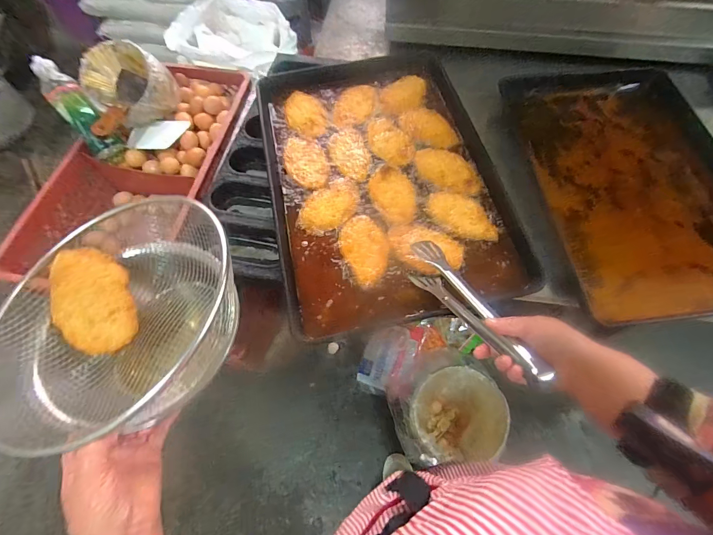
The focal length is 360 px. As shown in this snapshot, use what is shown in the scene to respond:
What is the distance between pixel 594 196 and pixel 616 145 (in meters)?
0.152

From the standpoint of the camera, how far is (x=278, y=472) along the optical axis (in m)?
1.191

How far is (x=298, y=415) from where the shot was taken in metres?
1.243

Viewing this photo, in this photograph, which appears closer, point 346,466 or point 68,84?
point 68,84

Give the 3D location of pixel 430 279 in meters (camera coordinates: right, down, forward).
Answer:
(0.120, 0.019, 0.567)

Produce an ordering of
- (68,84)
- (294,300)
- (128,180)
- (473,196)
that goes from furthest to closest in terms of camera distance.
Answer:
(128,180)
(68,84)
(473,196)
(294,300)

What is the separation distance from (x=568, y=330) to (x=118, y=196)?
43.45 inches

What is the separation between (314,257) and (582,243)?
1.667 feet

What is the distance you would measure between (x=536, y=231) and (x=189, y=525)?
1.327m

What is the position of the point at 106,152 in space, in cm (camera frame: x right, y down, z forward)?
(-58.1, -27.0, 87.3)

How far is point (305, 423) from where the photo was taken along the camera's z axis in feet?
4.035

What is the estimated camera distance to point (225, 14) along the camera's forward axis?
114.8 cm

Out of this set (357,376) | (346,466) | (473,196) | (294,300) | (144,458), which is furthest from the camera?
(357,376)

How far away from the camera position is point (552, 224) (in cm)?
66.7

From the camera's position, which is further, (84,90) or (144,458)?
(84,90)

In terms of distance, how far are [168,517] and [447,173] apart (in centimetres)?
132.1

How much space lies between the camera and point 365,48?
1.010 m

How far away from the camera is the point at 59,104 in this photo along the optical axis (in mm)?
831

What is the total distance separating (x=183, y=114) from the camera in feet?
3.001

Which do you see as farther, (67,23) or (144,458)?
(67,23)

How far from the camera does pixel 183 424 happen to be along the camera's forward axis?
1259 mm

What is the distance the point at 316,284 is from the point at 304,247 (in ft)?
0.238

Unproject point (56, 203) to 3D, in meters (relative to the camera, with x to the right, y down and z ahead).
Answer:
(-0.660, -0.141, 0.831)
